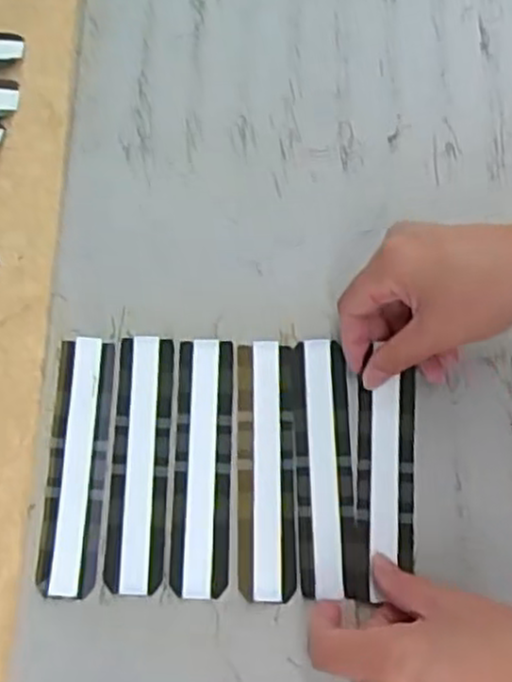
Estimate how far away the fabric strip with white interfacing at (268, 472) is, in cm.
42.3
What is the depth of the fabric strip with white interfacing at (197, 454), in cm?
42.4
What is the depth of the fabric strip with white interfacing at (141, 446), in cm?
42.5
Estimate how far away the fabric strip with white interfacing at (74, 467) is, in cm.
42.2
